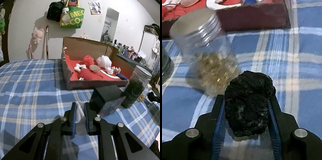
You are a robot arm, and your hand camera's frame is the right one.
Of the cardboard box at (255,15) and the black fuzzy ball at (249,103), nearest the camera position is the black fuzzy ball.
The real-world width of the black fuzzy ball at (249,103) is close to 28 mm.
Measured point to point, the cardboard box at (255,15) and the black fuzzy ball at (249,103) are 130 mm apart.
